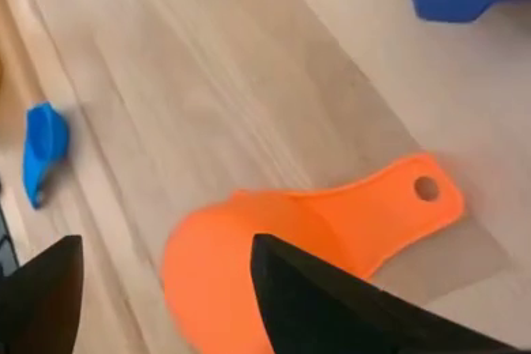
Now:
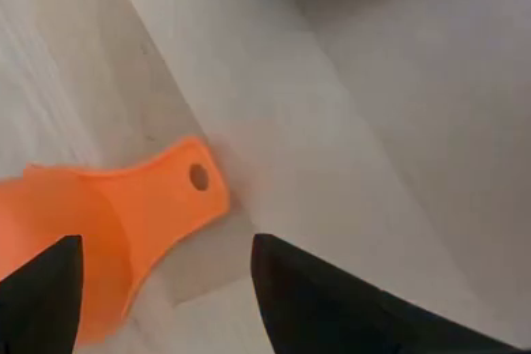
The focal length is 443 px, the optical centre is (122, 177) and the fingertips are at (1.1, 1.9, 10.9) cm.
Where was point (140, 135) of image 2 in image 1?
[355, 157]
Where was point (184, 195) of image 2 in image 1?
[409, 206]
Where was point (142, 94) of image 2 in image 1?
[355, 122]
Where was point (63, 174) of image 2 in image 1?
[273, 196]
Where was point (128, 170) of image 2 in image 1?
[345, 188]
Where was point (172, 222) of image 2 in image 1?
[396, 231]
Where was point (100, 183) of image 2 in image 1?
[313, 201]
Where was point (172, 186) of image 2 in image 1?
[395, 198]
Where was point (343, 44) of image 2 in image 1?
out of view
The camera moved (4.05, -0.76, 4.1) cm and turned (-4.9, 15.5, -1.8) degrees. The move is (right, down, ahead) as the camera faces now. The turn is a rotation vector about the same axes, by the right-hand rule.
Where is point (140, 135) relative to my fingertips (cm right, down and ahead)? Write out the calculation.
Match in image 1: (355, 157)
Lens distortion: small
Without the rotation = (355, 157) rotated by (4.9, -15.5, 1.8) degrees = (220, 127)
Parallax in x = 220 - 140 = 80 px
Pixels from centre = 220 - 122 = 98 px
Depth = (focal length · move right - pixels from centre · move ahead) / parallax = (443 · 4.05 - 98 · 4.1) / 80 = (1794.15 - 401.8) / 80 = 1392.35 / 80 = 17.4 cm
Right of the camera = (x - centre x) · depth / focal length = (140 - 122) · 17.4 / 443 = 0.7 cm
Down from the camera = (y - centre y) · depth / focal length = (135 - 177) · 17.4 / 443 = -1.6 cm
From the fingertips = (right, down, depth) - fingertips = (0.7, -1.6, 17.4) - (1.1, 1.9, 10.9) = (-0.4, -3.5, 6.5) cm
Between the fingers? no
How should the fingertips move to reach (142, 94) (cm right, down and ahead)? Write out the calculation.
Match in image 1: (355, 122)
Lens distortion: small
Without the rotation = (355, 122) rotated by (4.9, -15.5, 1.8) degrees = (222, 95)
Parallax in x = 222 - 142 = 80 px
Pixels from centre = 222 - 122 = 100 px
Depth = (focal length · move right - pixels from centre · move ahead) / parallax = (443 · 4.05 - 100 · 4.1) / 80 = (1794.15 - 410) / 80 = 1384.15 / 80 = 17.3 cm
Right of the camera = (x - centre x) · depth / focal length = (142 - 122) · 17.3 / 443 = 0.8 cm
Down from the camera = (y - centre y) · depth / focal length = (94 - 177) · 17.3 / 443 = -3.2 cm
From the fingertips = (right, down, depth) - fingertips = (0.8, -3.2, 17.3) - (1.1, 1.9, 10.9) = (-0.3, -5.1, 6.4) cm
Between the fingers? no
